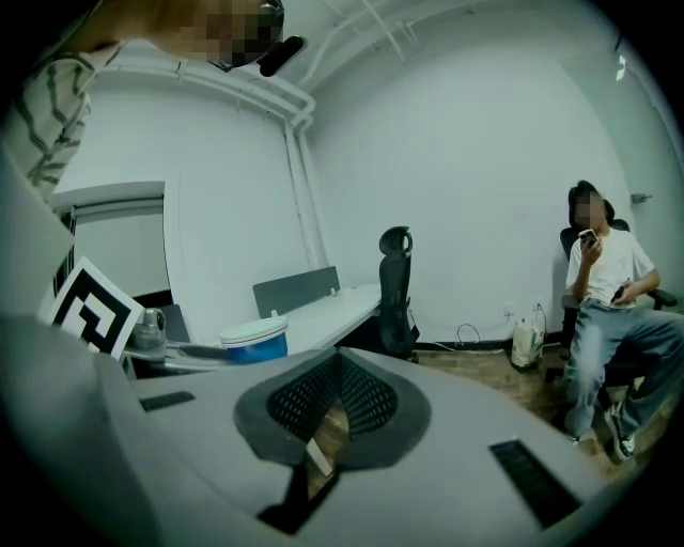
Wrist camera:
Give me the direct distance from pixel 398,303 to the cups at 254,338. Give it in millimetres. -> 1074 mm
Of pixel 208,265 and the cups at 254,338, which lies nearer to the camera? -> The cups at 254,338
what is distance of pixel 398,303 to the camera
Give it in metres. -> 1.078 m
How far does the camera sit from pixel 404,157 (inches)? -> 46.5 in
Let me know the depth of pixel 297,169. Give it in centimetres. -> 149.4 cm
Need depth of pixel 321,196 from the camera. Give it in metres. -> 1.691 m
